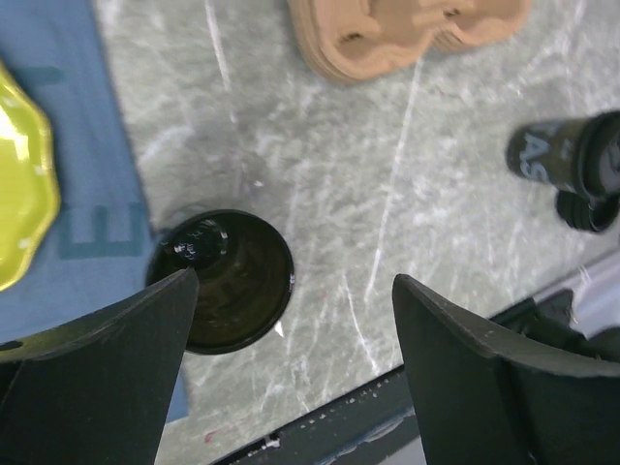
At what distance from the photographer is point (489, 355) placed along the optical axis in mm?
73

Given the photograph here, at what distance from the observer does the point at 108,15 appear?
246 mm

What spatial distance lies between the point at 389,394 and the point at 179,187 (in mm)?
345

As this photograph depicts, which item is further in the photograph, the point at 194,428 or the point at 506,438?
the point at 194,428

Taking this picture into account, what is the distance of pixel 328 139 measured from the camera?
1.114 ft

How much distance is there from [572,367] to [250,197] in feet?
0.920

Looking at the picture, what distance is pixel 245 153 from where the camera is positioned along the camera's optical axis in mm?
309

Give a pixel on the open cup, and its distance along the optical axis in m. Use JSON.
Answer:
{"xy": [232, 281], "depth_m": 0.297}

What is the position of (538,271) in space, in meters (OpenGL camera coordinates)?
(0.327, -0.052, -0.537)

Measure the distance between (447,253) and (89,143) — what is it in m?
0.373

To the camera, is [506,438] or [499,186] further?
[499,186]

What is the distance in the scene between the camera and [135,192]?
0.901 ft

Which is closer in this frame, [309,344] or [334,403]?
[309,344]

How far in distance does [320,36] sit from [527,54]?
1.010 feet

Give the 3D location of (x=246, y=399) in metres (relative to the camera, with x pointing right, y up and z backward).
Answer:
(-0.061, -0.161, -0.369)

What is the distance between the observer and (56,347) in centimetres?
7.4

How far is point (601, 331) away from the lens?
1.531 feet

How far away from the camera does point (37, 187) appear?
23.8cm
